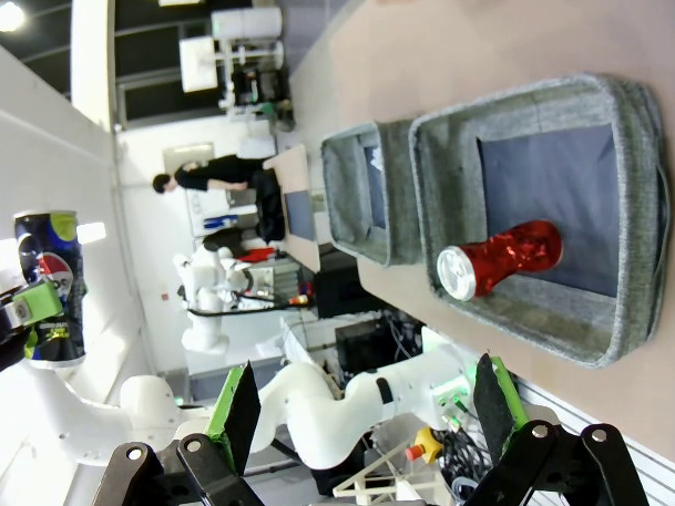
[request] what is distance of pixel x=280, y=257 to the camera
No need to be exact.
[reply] 2.6 m
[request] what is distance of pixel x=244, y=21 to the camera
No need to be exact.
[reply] 3.9 m
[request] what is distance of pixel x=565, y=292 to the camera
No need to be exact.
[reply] 0.4 m
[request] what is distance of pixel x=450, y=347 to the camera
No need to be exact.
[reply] 0.9 m
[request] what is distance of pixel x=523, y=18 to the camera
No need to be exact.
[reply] 0.3 m
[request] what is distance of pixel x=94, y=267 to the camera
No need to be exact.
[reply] 3.7 m
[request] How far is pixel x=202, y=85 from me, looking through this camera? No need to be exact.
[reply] 4.4 m
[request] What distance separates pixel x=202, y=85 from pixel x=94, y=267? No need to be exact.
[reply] 2.4 m
